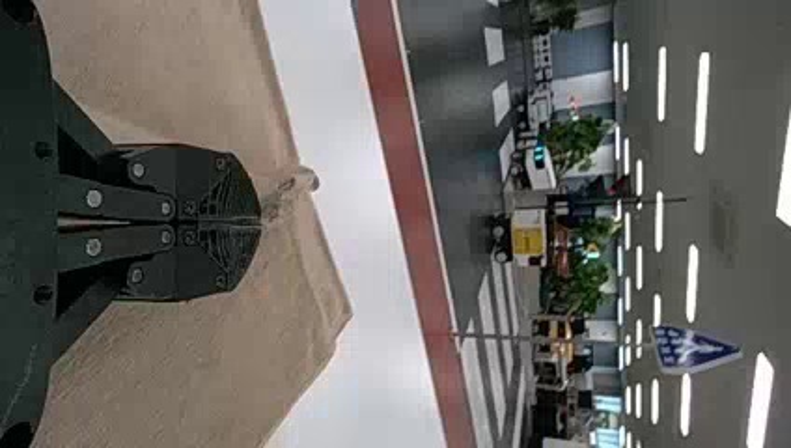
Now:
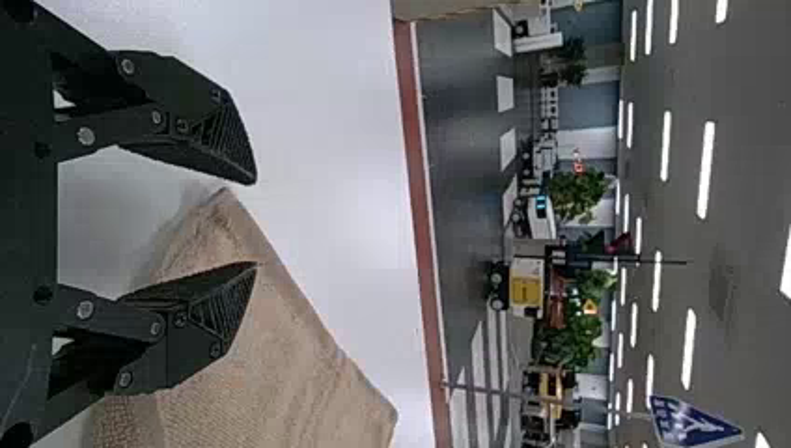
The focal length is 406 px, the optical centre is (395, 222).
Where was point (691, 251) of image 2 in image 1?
[690, 187]
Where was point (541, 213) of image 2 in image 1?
[540, 164]
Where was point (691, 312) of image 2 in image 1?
[693, 248]
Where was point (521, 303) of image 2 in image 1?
[524, 253]
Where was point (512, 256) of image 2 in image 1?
[512, 209]
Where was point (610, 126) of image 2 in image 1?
[606, 70]
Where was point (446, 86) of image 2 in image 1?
[432, 42]
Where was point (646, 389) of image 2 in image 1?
[654, 326]
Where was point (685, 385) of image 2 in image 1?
[689, 317]
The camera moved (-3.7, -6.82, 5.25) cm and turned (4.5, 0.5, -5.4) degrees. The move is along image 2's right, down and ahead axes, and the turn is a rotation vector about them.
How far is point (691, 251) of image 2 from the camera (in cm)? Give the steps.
Match in image 1: (690, 187)
Lens distortion: small
Corrected for the turn = (690, 187) rotated by (-4.5, -0.5, 5.4) degrees = (685, 247)
Parallax in x = 685 - 691 = -6 px, too small to triangulate
Depth: about 594.2 cm
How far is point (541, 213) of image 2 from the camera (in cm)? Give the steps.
Match in image 1: (540, 164)
Lens distortion: small
Corrected for the turn = (540, 164) rotated by (-4.5, -0.5, 5.4) degrees = (538, 210)
Parallax in x = 538 - 541 = -3 px, too small to triangulate
Depth: about 720.2 cm
